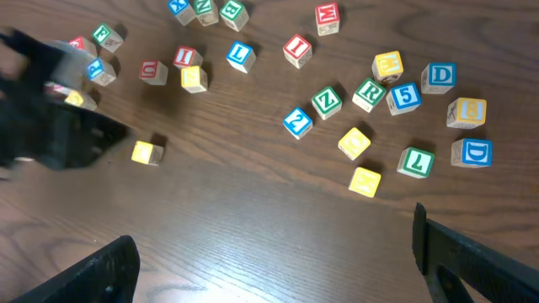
Query: How far away from the fingertips is the yellow cube at (x=365, y=179)? Report lengths in m.
Result: The gap is 0.275 m.
Query: What's the sideways correction so the jaws line up with the block at (x=466, y=109)? Report lengths in m.
Result: Roughly 0.241 m to the right.
Query: Along the tool's pointing axis, how far past the tip is the block at (x=466, y=109)? Report lengths in m.
Result: 0.249 m along the approach axis.
